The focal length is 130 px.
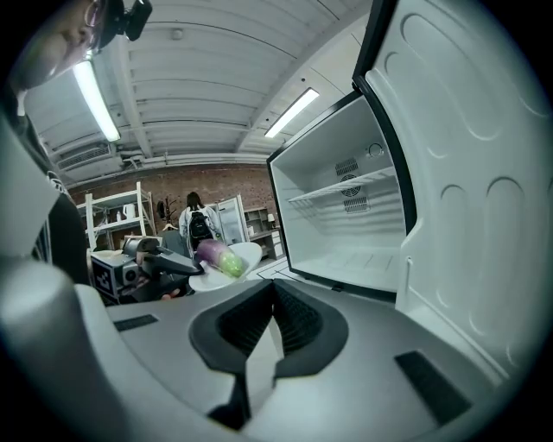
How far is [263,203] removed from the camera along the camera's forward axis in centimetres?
347.9

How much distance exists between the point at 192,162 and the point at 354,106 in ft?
9.840

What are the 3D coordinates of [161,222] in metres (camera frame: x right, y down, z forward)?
(-2.261, 0.131, 2.120)

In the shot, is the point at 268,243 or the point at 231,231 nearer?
the point at 231,231

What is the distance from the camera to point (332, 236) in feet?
1.836

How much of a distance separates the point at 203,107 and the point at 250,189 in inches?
82.76

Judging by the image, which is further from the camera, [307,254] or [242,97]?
[242,97]

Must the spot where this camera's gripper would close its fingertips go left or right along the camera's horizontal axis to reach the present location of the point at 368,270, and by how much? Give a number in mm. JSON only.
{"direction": "right", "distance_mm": 267}

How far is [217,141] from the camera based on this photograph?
254.6 cm

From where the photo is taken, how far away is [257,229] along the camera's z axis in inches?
127.26

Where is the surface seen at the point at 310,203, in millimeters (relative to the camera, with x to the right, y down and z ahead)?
(160, -56, 571)

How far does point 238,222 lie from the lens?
2063mm

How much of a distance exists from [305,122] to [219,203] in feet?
8.377

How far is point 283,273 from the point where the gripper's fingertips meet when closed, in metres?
0.500

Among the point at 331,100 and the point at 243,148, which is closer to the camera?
the point at 331,100

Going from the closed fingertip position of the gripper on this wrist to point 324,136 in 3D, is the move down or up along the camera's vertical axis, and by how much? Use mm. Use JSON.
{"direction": "up", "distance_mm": 285}

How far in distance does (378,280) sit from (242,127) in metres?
2.973

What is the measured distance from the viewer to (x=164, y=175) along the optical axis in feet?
7.298

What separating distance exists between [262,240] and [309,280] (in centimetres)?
292.7

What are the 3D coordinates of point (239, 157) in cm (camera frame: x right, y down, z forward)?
(-82.7, -137.3, 288.1)

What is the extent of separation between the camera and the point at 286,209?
499mm

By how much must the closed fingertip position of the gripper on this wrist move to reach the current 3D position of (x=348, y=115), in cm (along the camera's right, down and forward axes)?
(18.3, -29.4, 13.6)

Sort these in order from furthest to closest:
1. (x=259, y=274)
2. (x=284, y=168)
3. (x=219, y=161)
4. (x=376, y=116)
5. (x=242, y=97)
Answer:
1. (x=219, y=161)
2. (x=242, y=97)
3. (x=259, y=274)
4. (x=284, y=168)
5. (x=376, y=116)

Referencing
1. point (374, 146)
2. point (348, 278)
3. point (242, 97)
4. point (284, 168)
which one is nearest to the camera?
point (348, 278)

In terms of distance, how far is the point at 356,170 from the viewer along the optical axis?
1.380ft

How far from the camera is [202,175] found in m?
2.697

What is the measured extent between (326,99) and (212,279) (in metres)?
3.036
